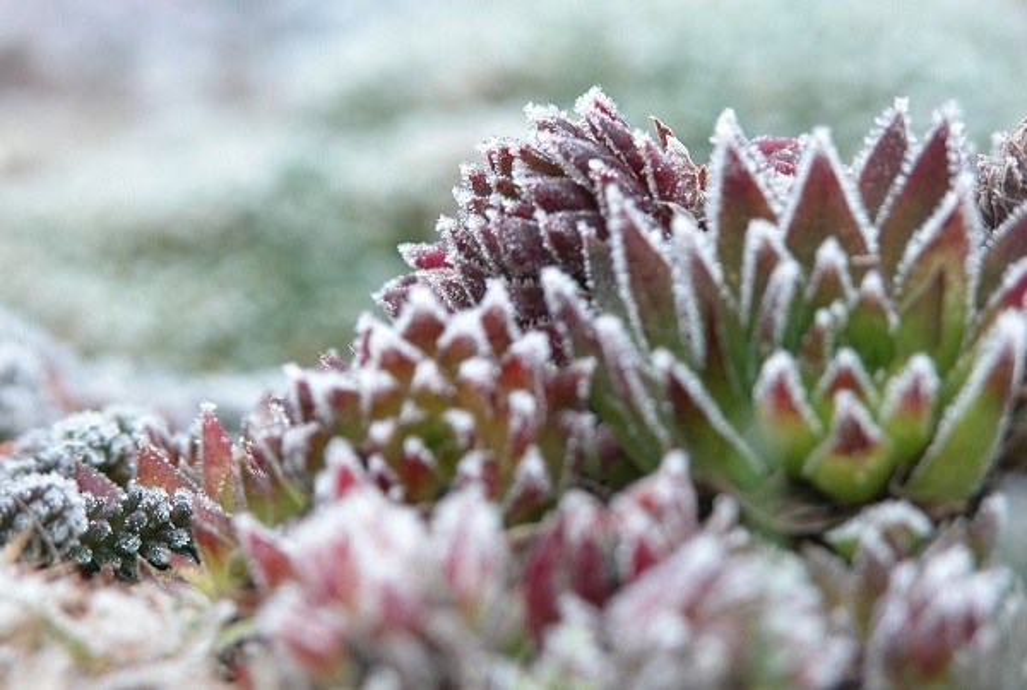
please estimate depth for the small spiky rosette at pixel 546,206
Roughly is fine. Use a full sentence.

The range from the camera to the small spiky rosette at pixel 546,206 is 0.20m.

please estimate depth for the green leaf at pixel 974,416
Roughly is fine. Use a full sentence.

The range from the camera to the green leaf at pixel 974,416 is 0.17m.

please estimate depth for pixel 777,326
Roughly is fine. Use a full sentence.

The range from the camera to pixel 777,326 is 0.17m.

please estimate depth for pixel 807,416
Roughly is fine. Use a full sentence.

The range from the camera to pixel 807,416 is 0.17m.

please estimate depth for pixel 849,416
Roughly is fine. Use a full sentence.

The range from the camera to pixel 849,416 is 0.16m.

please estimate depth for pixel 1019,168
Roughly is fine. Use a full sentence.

The range from the camera to pixel 1019,168 is 0.21m.

